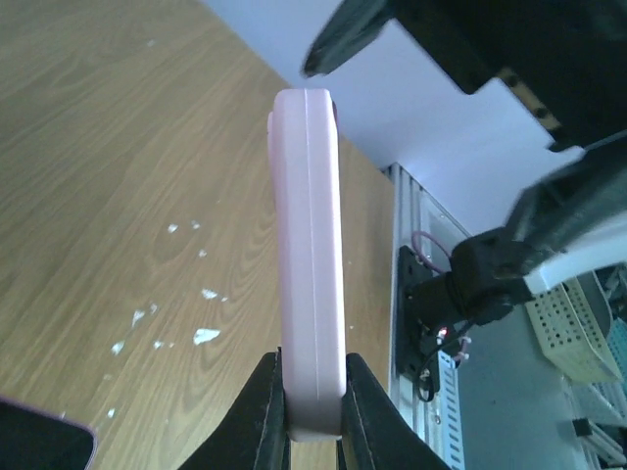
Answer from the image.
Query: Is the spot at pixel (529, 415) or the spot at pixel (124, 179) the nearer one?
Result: The spot at pixel (124, 179).
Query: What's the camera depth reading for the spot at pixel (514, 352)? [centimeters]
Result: 67.1 centimeters.
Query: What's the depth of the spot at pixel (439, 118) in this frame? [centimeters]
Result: 63.7 centimeters.
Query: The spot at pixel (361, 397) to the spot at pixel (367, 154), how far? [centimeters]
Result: 66.9 centimeters.
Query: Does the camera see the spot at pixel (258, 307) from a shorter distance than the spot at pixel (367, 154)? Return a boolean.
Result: True
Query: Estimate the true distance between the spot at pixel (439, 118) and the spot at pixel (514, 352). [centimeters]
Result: 42.6 centimeters.
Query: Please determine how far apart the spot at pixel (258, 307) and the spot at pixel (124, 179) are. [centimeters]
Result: 15.1 centimeters.
